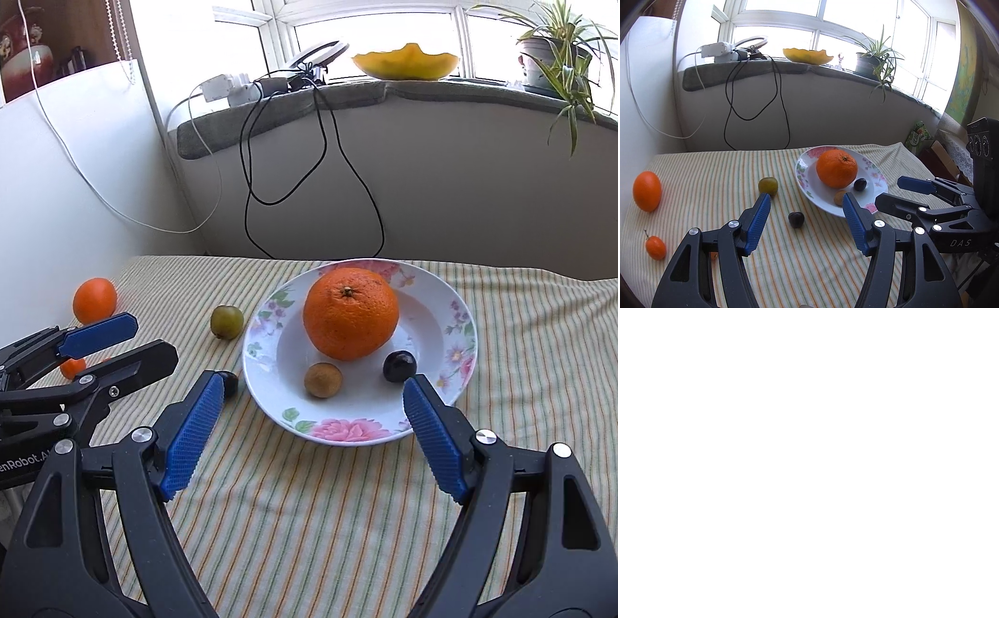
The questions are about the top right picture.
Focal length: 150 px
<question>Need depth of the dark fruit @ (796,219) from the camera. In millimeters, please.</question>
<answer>186</answer>
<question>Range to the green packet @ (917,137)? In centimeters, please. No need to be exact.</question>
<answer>69</answer>
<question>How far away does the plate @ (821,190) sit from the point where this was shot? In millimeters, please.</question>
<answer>249</answer>
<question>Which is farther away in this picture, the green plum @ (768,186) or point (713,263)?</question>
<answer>green plum @ (768,186)</answer>
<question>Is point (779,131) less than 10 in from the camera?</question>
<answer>no</answer>
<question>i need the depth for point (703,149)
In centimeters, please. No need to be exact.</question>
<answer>45</answer>
